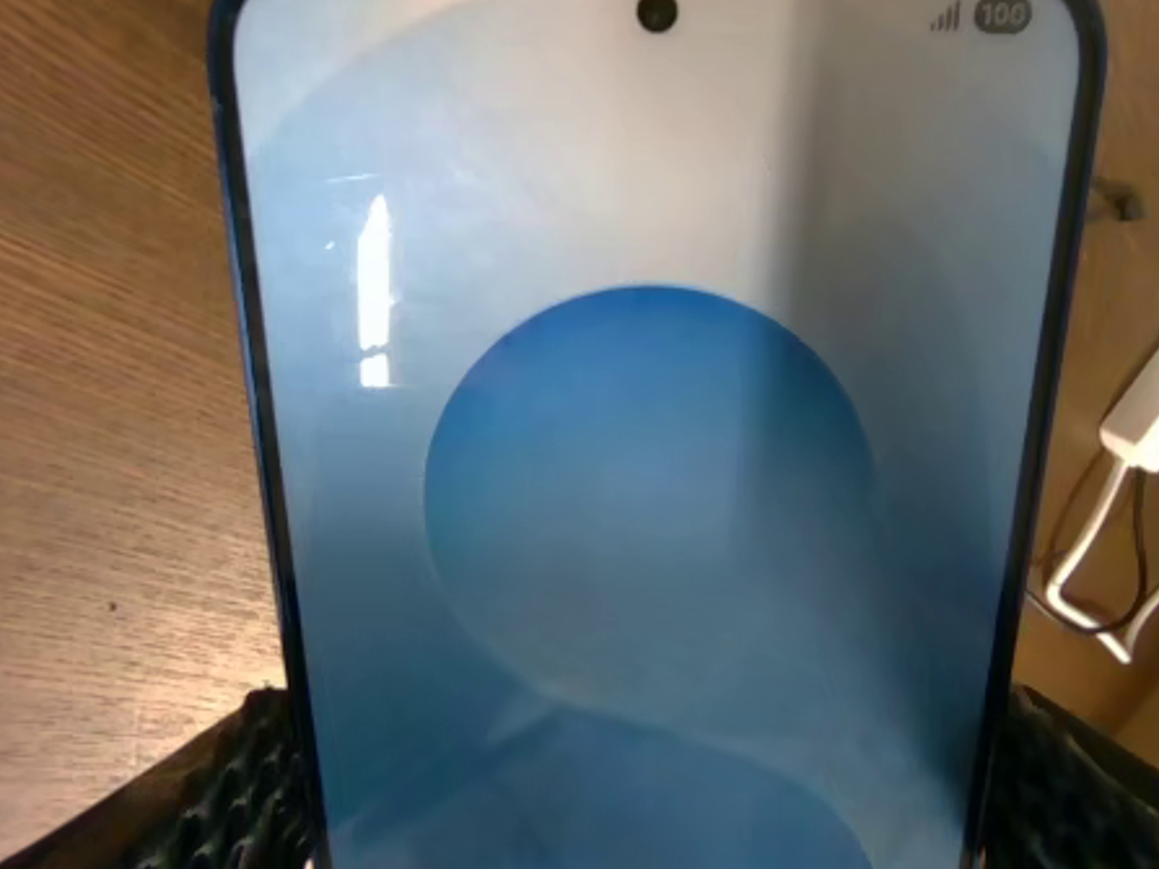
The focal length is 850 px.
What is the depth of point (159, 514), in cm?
22.2
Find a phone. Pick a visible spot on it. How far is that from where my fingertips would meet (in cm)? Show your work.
Where the fingertips would meet: pixel (646, 736), depth ≈ 9.5 cm
Phone: pixel (657, 214), depth ≈ 7.8 cm
Ahead = object depth − fingertip depth = 7.8 − 9.5 = -1.7 cm
Right of the fingertips ≈ 0.1 cm
Down from the fingertips ≈ -5.4 cm
Total distance = √(ahead² + right² + down²) = √((-1.7)² + 0.1² + (-5.4)²) = 5.7 cm
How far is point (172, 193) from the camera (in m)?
0.190
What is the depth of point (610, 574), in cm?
8.7
